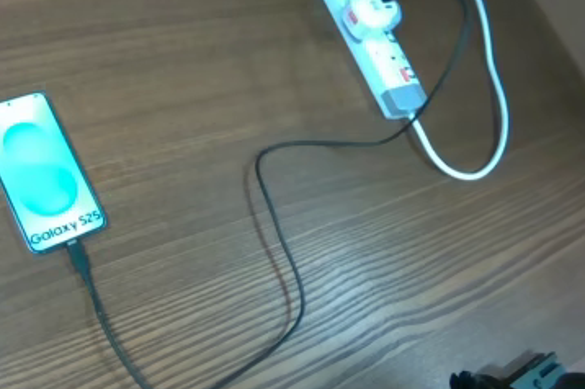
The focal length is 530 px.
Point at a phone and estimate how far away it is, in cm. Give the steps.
Position in the image: (49, 196)
Endpoints: (7, 102), (70, 238)
Span in pixels = sqrt((70 - 7)**2 + (238 - 102)**2) = 150 px
Real span ~ 14.0 cm
Depth = focal length * real span / span in pixels = 530 * 14.0 / 150 = 49.5 cm
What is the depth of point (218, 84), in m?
0.581
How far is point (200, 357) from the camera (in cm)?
46.9
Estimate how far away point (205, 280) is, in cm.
49.6
